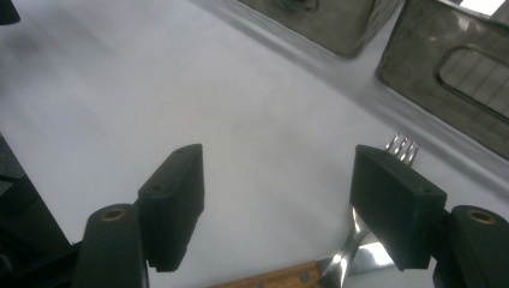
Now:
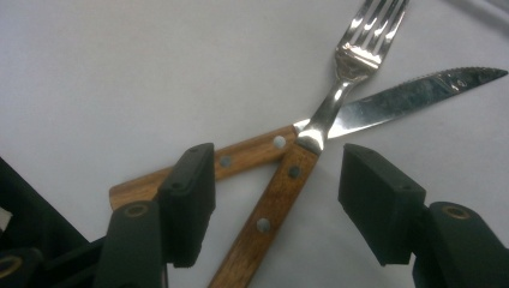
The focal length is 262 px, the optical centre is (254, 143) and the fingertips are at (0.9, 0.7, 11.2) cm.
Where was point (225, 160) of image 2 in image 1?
[259, 286]
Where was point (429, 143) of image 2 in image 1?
out of view
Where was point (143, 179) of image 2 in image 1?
out of view
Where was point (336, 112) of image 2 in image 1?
[354, 253]
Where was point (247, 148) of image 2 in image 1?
[277, 279]
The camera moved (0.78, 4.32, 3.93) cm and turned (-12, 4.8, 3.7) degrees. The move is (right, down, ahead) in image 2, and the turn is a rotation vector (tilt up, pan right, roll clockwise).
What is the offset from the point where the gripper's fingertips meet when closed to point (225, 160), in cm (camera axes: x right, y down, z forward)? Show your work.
Match in image 1: (259, 286)
Lens distortion: small
Without the rotation = (259, 286) rotated by (12, -4.8, -3.7) degrees = (244, 221)
Shift in y = 221 - 160 = 61 px
Pixels from centre = 221 - 143 = 78 px
Depth = (focal length · move down - pixels from centre · move ahead) / shift = (262 · 4.32 - 78 · 3.93) / 61 = (1131.84 - 306.54) / 61 = 825.3 / 61 = 13.5 cm
Right of the camera = (x - centre x) · depth / focal length = (225 - 254) · 13.5 / 262 = -1.5 cm
Down from the camera = (y - centre y) · depth / focal length = (160 - 143) · 13.5 / 262 = 0.9 cm
From the fingertips = (right, down, depth) - fingertips = (-1.5, 0.9, 13.5) - (0.9, 0.7, 11.2) = (-2.4, 0.2, 2.3) cm
Between the fingers? no
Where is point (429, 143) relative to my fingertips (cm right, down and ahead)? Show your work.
Match in image 1: out of view, so can't triangulate
Estimated depth ≈ 12.9 cm
Right of the camera = (x - centre x) · depth / focal length = (429 - 254) · 12.9 / 262 = 8.6 cm
Down from the camera = (y - centre y) · depth / focal length = (143 - 143) · 12.9 / 262 = 0.0 cm
From the fingertips = (right, down, depth) - fingertips = (8.6, 0.0, 12.9) - (0.9, 0.7, 11.2) = (7.7, -0.7, 1.7) cm
Between the fingers? no
